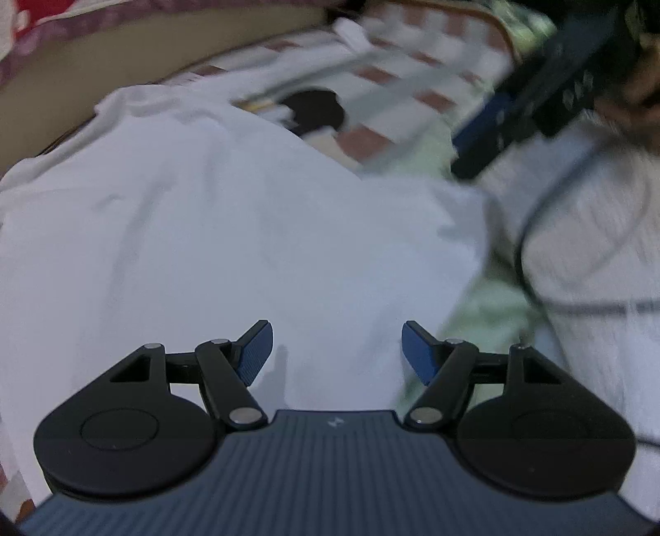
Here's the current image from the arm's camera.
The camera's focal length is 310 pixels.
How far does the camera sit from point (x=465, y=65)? 567mm
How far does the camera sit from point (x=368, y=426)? 58mm
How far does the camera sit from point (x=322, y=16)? 668mm
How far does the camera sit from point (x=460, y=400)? 67mm
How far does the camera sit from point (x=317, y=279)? 237mm
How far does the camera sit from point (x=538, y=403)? 56mm
